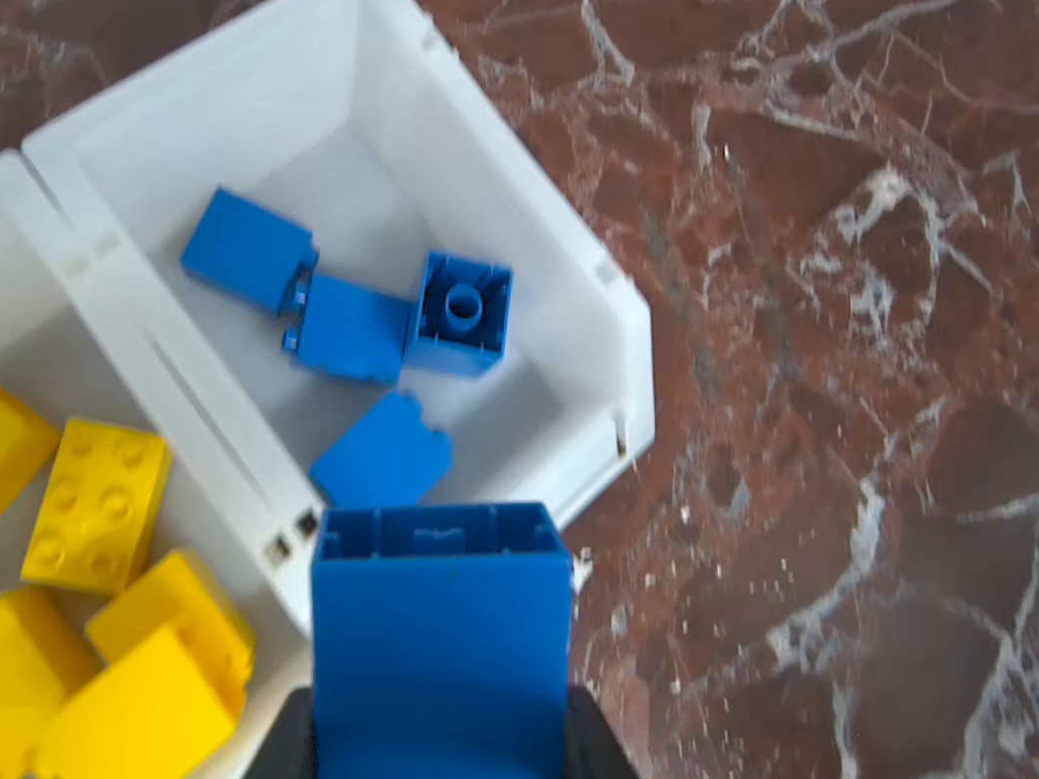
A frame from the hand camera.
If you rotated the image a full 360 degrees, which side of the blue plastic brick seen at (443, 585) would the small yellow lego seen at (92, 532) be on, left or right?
Left
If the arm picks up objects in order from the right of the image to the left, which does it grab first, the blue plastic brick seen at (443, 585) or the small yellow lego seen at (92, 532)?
The blue plastic brick
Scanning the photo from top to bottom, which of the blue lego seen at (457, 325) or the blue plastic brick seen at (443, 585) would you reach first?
The blue lego
